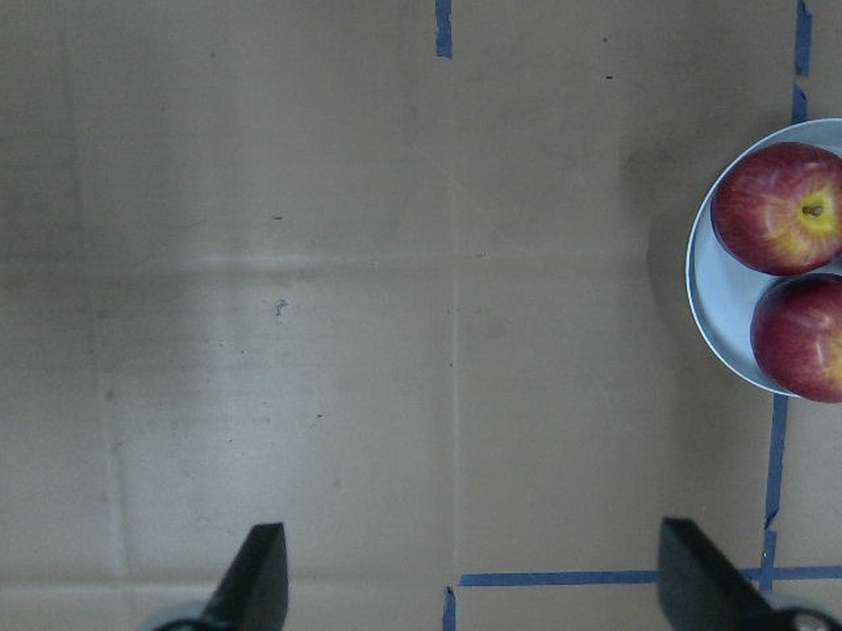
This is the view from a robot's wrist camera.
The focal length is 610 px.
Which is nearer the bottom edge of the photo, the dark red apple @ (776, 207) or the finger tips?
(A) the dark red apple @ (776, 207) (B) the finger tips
(B) the finger tips

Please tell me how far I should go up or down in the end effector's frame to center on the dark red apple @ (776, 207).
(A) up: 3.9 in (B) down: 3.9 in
(A) up: 3.9 in

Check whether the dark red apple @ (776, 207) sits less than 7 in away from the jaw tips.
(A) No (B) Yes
(A) No

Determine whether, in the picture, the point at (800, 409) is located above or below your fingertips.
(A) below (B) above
(B) above

